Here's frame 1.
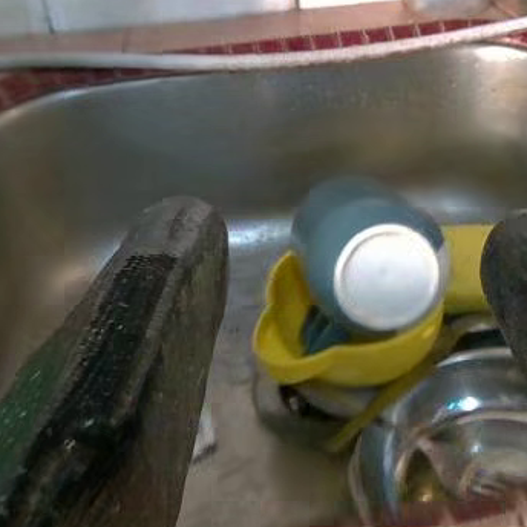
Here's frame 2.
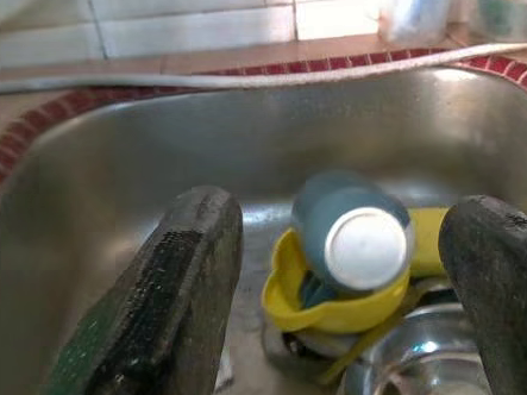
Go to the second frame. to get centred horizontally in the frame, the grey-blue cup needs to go left.
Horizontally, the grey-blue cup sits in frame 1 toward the right.
